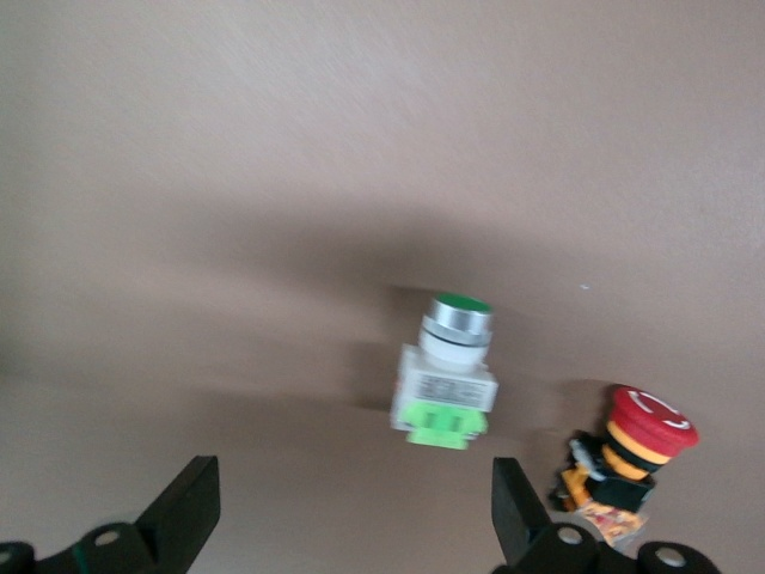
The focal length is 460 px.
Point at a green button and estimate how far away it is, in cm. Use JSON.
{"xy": [445, 370], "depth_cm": 20.0}
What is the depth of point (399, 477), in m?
0.240
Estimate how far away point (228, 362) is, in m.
0.216
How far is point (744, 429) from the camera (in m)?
0.245
